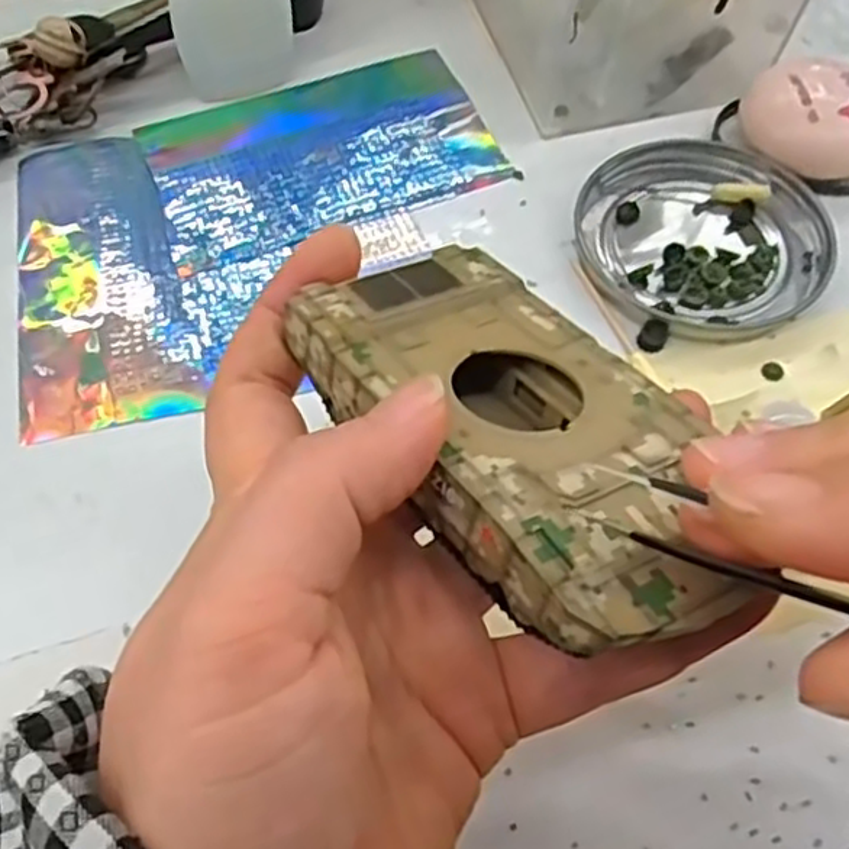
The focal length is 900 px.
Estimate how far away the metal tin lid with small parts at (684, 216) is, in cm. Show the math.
Endpoints: (574, 240), (838, 240)
Real span ≈ 8.8 cm
Span in the image = 838 − 574 = 264 px
Distance from the camera = focal length × real span / span in the image = 900 × 8.8 / 264 = 30.0 cm
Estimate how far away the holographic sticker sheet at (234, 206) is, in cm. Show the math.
Endpoints: (18, 308), (521, 174)
Real span ≈ 18.3 cm
Span in the image = √((521 − 18)² + (308 − 174)²) = 521 px
Distance from the camera = focal length × real span / span in the image = 900 × 18.3 / 521 = 31.6 cm
